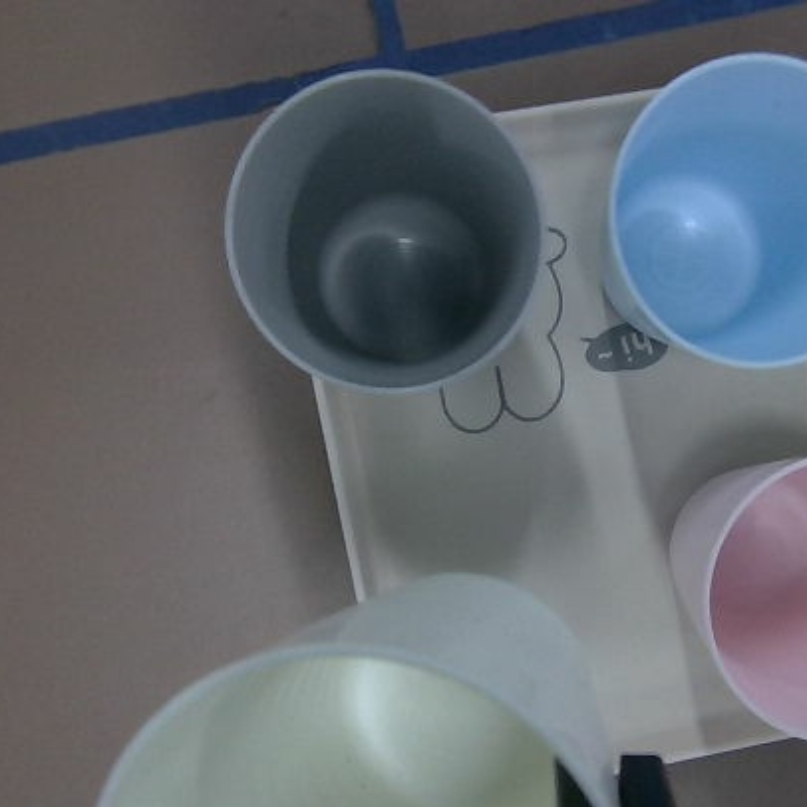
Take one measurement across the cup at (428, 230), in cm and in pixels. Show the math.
Real size ≈ 7.5 cm
Opposite edges: (225, 230), (541, 230)
Size in the image = 541 - 225 = 316 px
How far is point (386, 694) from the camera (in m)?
0.219
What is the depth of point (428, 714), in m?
0.219
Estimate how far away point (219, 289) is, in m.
0.295
